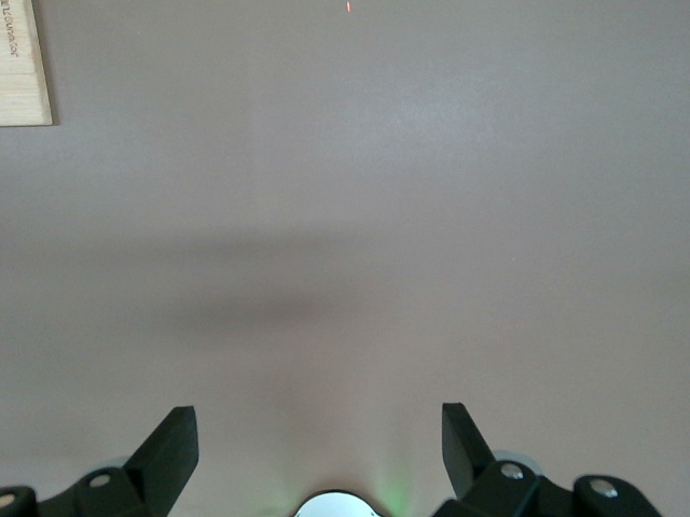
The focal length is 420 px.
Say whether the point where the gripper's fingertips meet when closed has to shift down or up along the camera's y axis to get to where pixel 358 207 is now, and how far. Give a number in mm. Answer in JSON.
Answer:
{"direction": "up", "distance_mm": 135}

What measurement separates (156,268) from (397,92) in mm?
430

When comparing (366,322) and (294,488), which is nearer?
(366,322)

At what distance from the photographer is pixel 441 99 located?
560 millimetres

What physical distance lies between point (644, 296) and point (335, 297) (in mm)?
458

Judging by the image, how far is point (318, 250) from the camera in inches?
24.02

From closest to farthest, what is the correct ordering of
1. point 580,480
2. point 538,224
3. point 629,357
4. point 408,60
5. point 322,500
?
point 580,480, point 408,60, point 538,224, point 629,357, point 322,500

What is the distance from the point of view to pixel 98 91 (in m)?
0.567

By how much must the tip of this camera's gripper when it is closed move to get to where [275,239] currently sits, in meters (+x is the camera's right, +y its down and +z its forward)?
(-0.094, -0.090, 0.444)

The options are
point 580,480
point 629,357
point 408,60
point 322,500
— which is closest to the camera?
point 580,480

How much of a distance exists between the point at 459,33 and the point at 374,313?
0.401 metres

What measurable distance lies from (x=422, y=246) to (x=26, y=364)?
651 mm

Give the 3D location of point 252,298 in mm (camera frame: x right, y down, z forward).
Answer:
(-143, 58, 628)

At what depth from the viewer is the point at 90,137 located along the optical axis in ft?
1.905

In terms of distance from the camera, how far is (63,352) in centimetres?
65.4

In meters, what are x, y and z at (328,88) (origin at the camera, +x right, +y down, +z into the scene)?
(-0.026, -0.231, 0.560)

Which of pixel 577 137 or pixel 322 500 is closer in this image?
pixel 577 137

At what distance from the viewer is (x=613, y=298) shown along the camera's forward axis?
0.616 metres

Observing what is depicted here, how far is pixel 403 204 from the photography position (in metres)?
0.592

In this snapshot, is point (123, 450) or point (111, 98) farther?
point (123, 450)

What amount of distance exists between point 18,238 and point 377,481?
680 millimetres

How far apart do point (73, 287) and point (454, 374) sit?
1.967 ft

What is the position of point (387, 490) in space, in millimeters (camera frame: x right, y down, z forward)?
(67, 389, 699)

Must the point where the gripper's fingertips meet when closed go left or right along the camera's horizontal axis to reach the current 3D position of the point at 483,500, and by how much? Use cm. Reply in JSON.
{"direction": "right", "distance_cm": 4.2}

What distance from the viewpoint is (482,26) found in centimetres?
53.8

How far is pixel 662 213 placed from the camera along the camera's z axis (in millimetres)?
586

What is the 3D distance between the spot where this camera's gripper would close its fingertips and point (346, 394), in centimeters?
52.0
